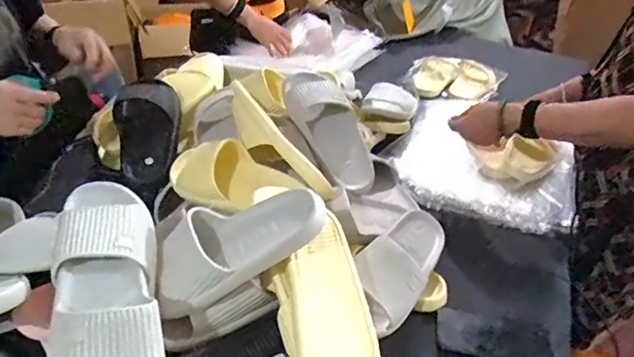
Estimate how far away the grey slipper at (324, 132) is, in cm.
94.6
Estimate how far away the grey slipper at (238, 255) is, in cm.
62.6
